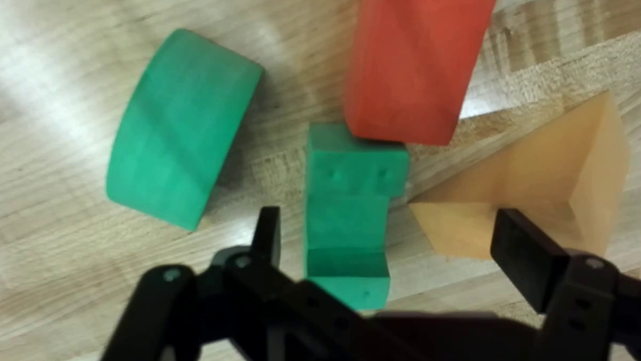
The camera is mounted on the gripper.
**Could you check if the point at (530, 278) is closer to the camera than 60 mm?
1. No 2. Yes**
1.

**What's the depth of the point at (298, 20) in this frame?
1. 500 mm 2. 159 mm 3. 342 mm 4. 233 mm**
2.

**What distance is the point at (214, 195) from the camera at?
1. 188 mm 2. 394 mm**
1.

**I'd like to know which is nearer the camera: the point at (432, 119) or the point at (615, 52).
1. the point at (432, 119) 2. the point at (615, 52)**
1.

**What depth would a depth sensor at the camera report for the point at (313, 101)?
1. 82 mm 2. 172 mm 3. 365 mm**
2.

**Along the viewing direction, how far away is the point at (108, 125)?
1. 88 mm 2. 45 mm 3. 23 mm 4. 173 mm**
4.

